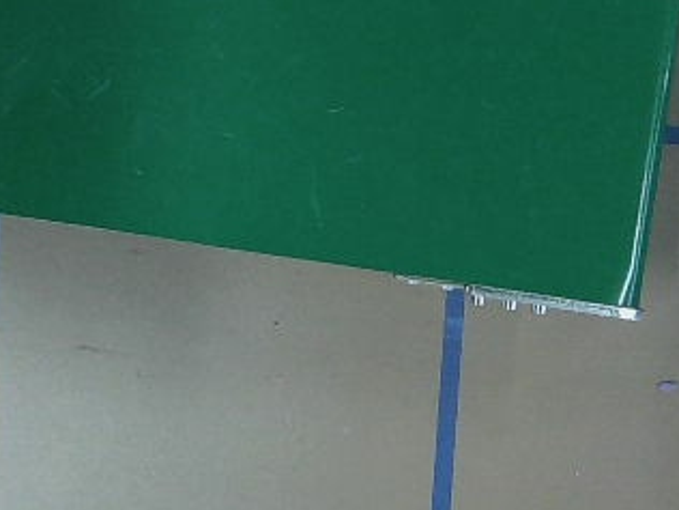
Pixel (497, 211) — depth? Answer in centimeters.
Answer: 44.6 centimeters
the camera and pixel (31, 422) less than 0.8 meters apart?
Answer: Yes
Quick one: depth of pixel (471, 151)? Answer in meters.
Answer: 0.444 meters
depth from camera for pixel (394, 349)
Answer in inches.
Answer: 20.6 inches
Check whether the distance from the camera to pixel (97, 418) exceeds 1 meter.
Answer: No
